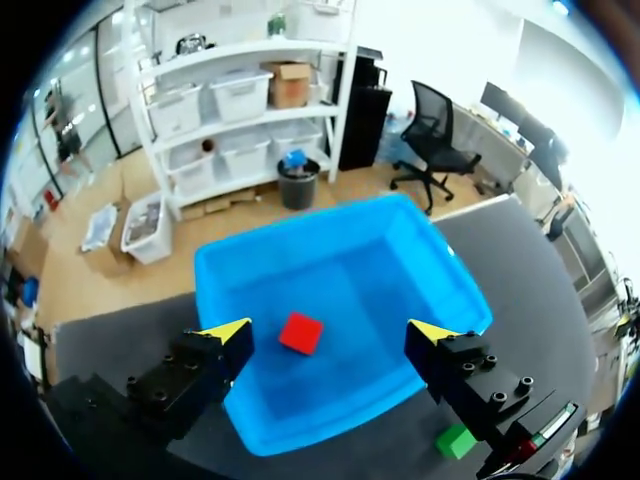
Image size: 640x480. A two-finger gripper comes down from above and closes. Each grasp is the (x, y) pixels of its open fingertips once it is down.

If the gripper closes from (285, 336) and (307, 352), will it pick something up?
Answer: No

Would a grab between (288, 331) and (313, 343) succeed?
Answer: No

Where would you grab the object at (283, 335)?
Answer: [[275, 326], [327, 347]]

